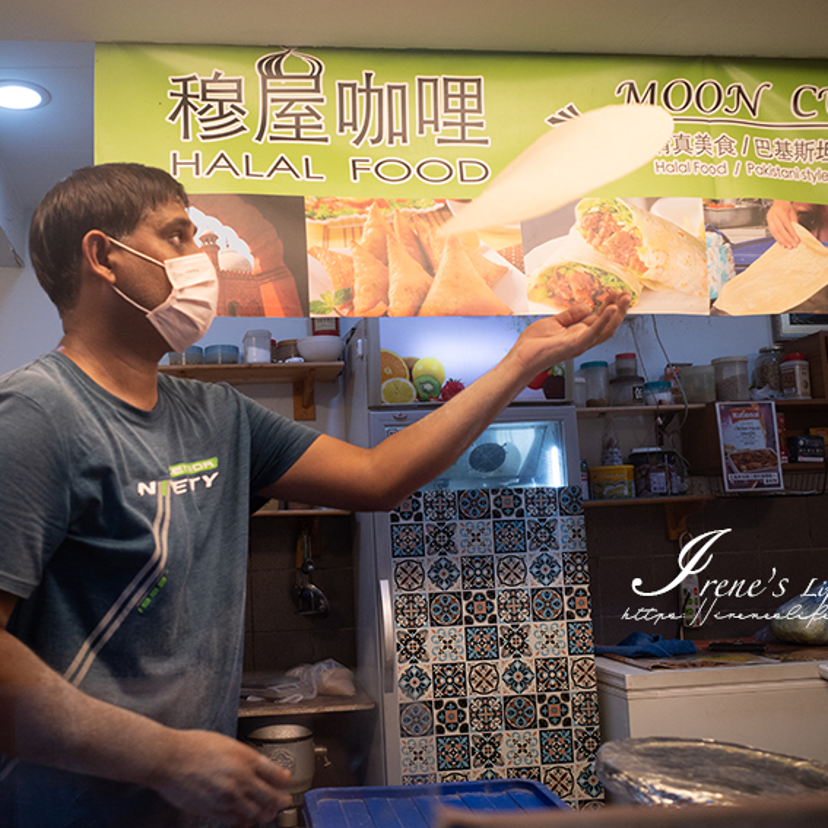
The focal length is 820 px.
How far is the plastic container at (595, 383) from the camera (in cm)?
396.3
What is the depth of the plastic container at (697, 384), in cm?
398.8
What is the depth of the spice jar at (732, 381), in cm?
396.1
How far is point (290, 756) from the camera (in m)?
3.139
